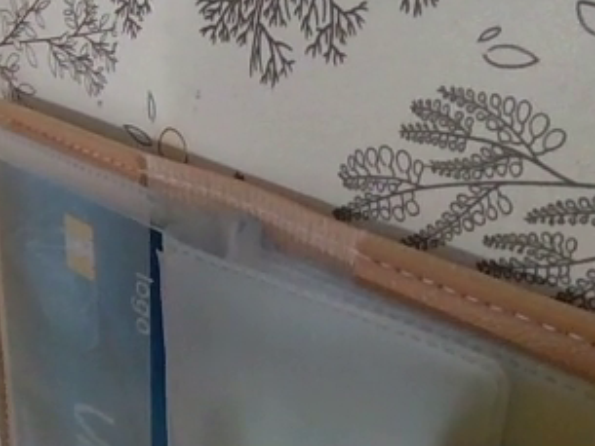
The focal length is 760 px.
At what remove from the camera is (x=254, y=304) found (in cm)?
11.6

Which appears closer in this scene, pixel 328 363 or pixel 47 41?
pixel 328 363

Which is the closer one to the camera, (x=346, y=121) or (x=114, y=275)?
(x=346, y=121)

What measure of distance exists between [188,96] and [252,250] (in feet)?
0.090

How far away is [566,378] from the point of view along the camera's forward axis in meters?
0.087

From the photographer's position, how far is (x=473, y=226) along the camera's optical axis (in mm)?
92

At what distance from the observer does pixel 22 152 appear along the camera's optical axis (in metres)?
0.155

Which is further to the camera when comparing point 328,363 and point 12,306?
point 12,306

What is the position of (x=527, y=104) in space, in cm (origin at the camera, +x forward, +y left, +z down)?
(8.4, -2.5, -1.3)

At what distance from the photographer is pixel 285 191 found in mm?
112

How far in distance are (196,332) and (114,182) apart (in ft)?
0.104

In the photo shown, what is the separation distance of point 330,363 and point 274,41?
0.046 meters

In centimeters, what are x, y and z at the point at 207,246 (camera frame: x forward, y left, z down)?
(12.2, 1.4, 0.4)

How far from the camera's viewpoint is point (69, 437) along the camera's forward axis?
0.558ft

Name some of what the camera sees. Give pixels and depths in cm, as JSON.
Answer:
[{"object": "inner sleeve", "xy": [320, 406], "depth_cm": 11.1}]

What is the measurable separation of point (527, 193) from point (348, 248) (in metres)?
0.027

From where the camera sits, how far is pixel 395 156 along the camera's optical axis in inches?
3.84

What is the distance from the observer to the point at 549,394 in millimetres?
89
